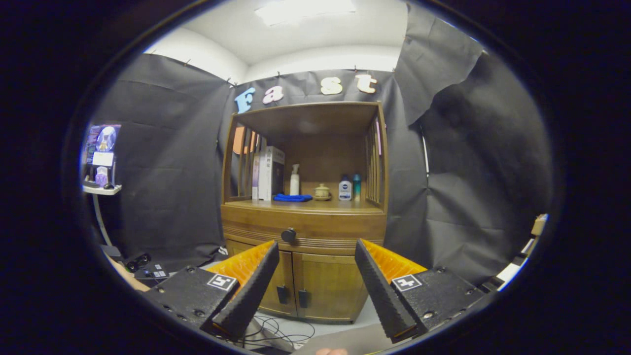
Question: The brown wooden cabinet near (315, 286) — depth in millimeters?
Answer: 412 millimeters

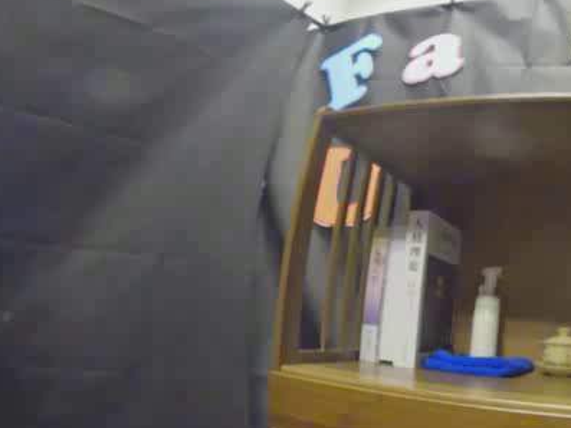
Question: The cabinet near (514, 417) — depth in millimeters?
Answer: 359 millimeters

